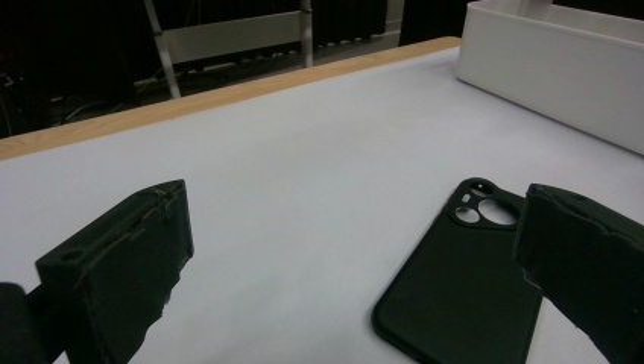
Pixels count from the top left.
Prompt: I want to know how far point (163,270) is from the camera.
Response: Point (163,270) sits about 76 millimeters away.

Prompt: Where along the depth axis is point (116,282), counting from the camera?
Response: 61 millimeters, roughly.

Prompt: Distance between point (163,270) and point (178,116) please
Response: roughly 378 millimeters

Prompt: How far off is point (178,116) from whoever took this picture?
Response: I'd say 411 millimeters.

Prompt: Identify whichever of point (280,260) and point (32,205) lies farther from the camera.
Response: point (32,205)

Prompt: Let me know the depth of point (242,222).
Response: Estimated at 248 millimeters.

